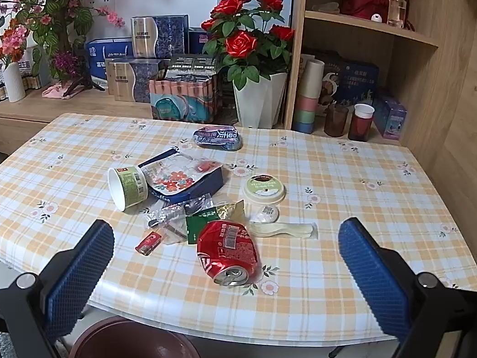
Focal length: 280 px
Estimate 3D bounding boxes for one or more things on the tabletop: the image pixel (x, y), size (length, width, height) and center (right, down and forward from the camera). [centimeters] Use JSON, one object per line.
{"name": "crushed red soda can", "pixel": [226, 251], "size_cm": [9.1, 8.8, 5.4], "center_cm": [-1.5, 12.1, 42.6]}

